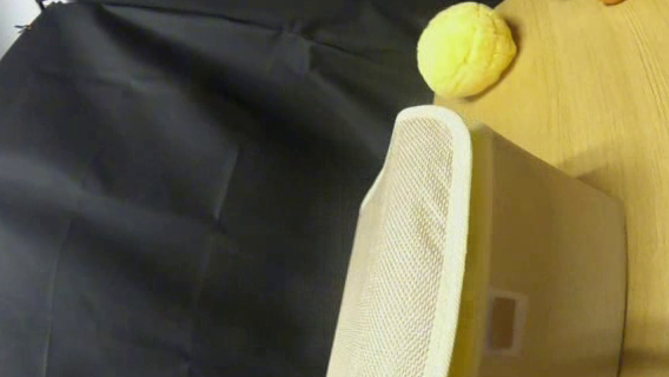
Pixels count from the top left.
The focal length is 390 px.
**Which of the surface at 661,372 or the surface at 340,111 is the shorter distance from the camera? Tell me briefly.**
The nearer one is the surface at 661,372.

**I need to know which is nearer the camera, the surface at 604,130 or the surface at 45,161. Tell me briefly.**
Closer: the surface at 604,130

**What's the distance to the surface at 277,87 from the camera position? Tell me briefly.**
Maybe 97.3 centimeters.

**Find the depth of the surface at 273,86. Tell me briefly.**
The surface at 273,86 sits about 97.2 centimeters away.

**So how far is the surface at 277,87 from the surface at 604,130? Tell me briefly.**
Roughly 81.0 centimeters in a straight line.

